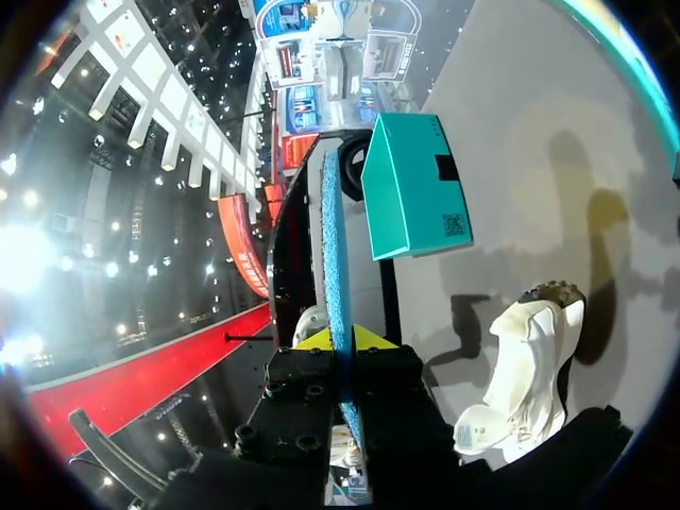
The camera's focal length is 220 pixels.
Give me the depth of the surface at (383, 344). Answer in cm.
~10 centimeters

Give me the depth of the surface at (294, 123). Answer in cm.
~665 centimeters

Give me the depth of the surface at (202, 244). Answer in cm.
~584 centimeters

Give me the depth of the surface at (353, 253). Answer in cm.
~271 centimeters

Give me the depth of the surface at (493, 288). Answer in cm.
~33 centimeters

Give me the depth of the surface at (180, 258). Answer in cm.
~500 centimeters

